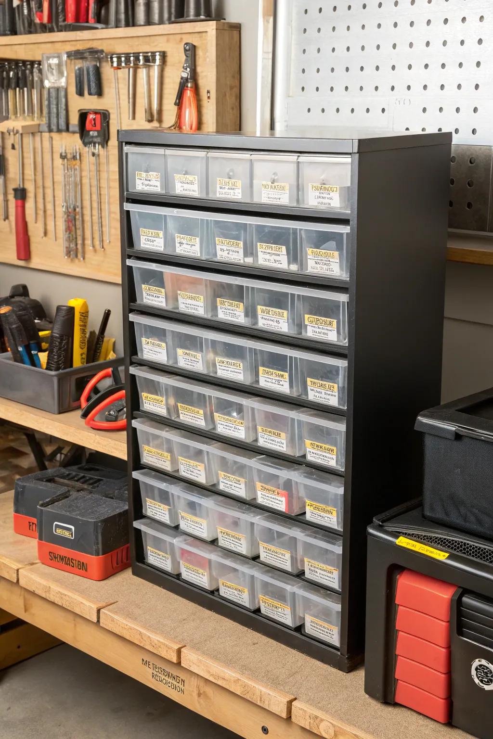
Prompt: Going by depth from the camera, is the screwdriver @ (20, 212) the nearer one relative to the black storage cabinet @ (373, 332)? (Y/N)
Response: N

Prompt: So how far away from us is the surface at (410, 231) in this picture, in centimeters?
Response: 135 centimeters

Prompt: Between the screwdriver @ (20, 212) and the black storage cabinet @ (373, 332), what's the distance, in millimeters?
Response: 922 millimeters

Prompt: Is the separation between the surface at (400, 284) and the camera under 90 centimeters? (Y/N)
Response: N

